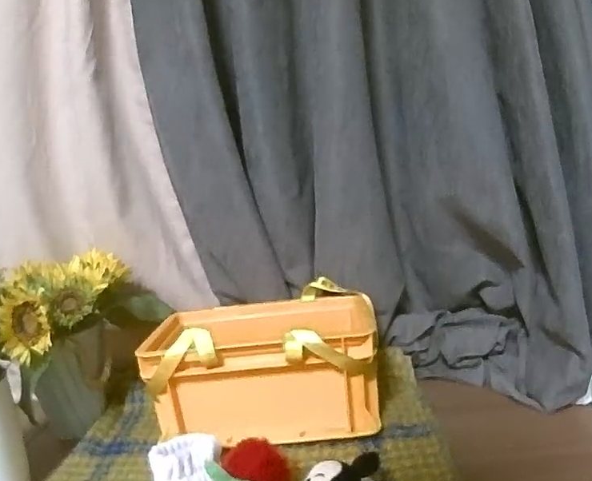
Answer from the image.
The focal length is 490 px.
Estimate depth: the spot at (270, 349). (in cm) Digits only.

54.8

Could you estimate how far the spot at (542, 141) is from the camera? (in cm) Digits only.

53.6

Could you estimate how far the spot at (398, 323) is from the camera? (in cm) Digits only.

77.5

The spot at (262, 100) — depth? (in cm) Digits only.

70.1

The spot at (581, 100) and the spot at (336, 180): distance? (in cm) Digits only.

35.0

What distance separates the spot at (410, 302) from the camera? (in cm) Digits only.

80.8

